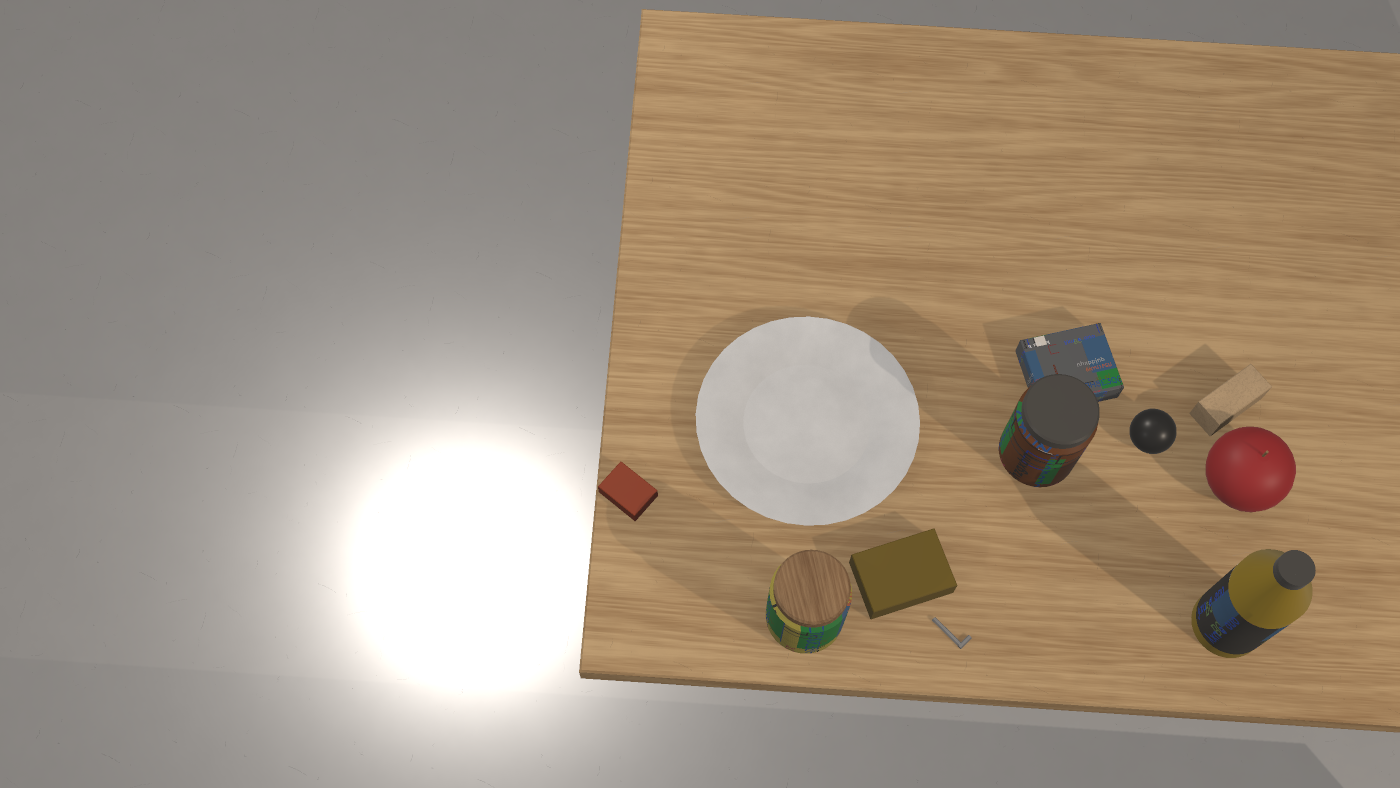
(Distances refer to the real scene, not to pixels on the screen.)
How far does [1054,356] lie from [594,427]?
96.2 cm

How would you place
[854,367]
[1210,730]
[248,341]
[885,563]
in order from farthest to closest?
1. [248,341]
2. [1210,730]
3. [854,367]
4. [885,563]

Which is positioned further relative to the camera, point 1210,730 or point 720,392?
point 1210,730

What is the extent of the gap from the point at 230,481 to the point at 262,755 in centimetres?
40.1

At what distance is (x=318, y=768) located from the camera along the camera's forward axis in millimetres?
2154

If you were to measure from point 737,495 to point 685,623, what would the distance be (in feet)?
0.418

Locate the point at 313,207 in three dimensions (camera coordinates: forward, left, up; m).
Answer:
(2.480, 0.600, 0.290)

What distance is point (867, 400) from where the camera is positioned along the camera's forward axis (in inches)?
60.12

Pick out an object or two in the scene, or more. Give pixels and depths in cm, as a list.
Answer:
- hex key (951, 635): 144.2 cm
- jar (808, 601): 135.1 cm

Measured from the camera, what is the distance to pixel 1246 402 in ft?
4.921

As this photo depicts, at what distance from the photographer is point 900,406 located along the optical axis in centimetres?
151.6

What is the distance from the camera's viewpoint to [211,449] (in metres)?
2.327

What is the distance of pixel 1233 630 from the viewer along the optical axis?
4.508 feet

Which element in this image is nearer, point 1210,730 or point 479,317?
point 1210,730

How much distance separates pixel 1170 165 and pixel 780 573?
2.062 ft

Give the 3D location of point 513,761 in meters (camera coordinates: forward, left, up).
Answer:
(2.159, 0.252, -0.497)

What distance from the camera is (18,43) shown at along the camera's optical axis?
2590 mm

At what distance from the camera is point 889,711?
2189 mm
